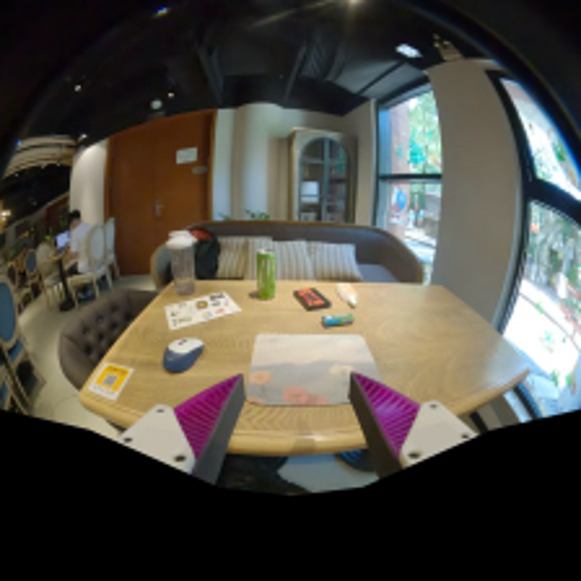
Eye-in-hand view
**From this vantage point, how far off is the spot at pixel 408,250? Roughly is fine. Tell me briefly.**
Somewhere near 5 feet.

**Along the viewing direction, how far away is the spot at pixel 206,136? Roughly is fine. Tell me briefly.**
Estimated at 9 feet.

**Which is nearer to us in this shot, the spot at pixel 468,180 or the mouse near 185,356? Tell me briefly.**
I'd say the mouse near 185,356.

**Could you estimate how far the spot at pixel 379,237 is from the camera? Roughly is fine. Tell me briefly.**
That's 6 feet.

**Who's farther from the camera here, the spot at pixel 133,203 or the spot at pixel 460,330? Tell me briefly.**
That would be the spot at pixel 133,203.

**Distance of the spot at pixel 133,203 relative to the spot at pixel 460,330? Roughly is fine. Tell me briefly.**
Just about 13 feet.

